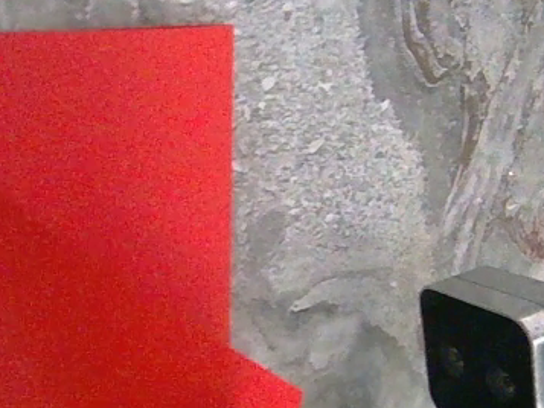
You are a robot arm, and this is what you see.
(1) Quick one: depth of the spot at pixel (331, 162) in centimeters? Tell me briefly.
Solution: About 14.4cm.
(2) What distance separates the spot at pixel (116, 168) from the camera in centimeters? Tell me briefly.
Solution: 9.6cm from the camera.
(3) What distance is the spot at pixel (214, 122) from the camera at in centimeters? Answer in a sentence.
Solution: The camera is 10.9cm from the spot at pixel (214, 122).
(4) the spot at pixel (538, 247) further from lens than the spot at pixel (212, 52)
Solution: yes
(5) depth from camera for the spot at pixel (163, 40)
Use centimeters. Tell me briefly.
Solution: Approximately 9.6cm.
